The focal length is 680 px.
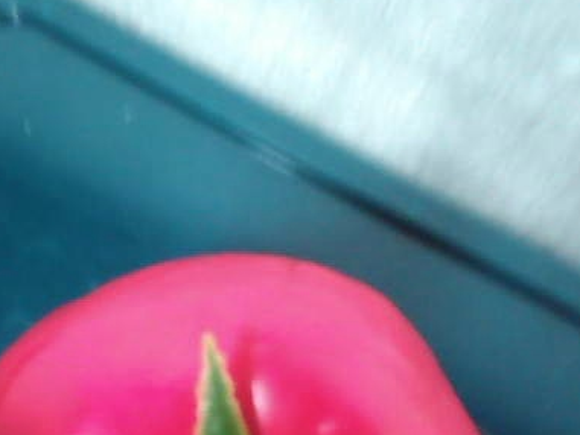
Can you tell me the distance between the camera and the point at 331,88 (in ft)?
0.59

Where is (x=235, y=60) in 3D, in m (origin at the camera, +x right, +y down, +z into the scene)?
(-0.014, -0.041, 0.182)

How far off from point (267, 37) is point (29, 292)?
90 mm

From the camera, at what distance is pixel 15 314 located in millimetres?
156

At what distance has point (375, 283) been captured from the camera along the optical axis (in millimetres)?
163

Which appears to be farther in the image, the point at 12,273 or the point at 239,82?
the point at 239,82

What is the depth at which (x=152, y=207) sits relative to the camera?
0.545 feet

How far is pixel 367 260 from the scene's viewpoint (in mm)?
165

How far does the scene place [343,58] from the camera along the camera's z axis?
0.604 ft

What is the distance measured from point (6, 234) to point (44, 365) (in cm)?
7.9

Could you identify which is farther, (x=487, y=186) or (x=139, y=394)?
(x=487, y=186)

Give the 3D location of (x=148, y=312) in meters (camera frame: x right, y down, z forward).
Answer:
(-0.020, 0.013, 0.095)

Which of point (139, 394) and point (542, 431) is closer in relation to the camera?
point (139, 394)

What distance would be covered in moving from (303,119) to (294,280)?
3.29 inches

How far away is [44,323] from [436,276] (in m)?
0.10

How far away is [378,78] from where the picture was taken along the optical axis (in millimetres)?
183

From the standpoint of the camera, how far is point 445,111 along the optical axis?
7.13 inches
